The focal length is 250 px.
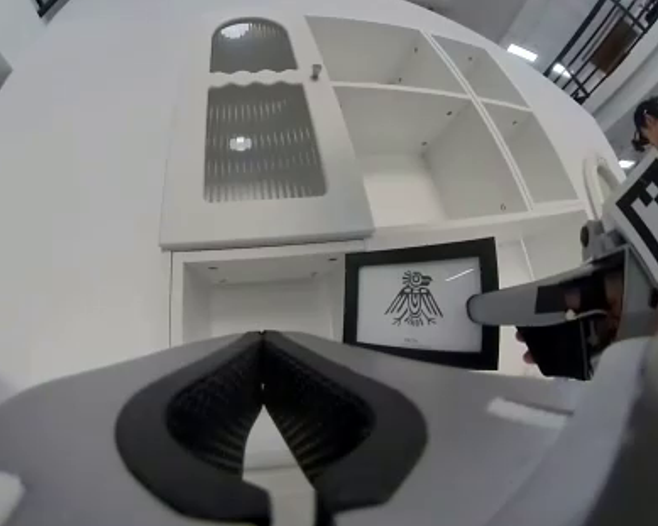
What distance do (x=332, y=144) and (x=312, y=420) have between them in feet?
1.244

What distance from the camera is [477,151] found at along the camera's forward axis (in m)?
0.580

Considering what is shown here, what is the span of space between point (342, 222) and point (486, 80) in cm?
88.3

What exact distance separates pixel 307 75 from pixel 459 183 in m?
0.492

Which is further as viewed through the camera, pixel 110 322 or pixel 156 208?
pixel 156 208

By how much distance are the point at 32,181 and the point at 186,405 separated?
0.953m

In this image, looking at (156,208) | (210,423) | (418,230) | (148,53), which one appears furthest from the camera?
(148,53)

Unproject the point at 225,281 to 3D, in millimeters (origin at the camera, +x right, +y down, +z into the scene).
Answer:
(-205, 43, 492)

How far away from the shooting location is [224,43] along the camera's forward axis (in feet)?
1.282

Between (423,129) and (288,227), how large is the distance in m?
0.543

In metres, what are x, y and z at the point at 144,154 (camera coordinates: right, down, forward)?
(-0.502, -0.288, 0.537)

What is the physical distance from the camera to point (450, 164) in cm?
67.7

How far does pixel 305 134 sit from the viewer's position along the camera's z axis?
379 millimetres

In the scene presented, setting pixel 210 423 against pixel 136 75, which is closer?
pixel 210 423

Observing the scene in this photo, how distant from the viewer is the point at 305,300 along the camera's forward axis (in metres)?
0.582

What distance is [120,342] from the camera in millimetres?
449

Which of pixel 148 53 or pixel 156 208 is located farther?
pixel 148 53

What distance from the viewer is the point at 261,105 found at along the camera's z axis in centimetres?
37.4

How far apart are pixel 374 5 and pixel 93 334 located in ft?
6.472

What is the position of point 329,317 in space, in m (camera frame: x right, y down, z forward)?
(0.002, 0.122, 0.587)

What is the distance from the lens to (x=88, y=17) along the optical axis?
1.904 feet

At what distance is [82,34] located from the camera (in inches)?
21.66

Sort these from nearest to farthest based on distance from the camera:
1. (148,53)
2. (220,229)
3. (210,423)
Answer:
(210,423), (220,229), (148,53)
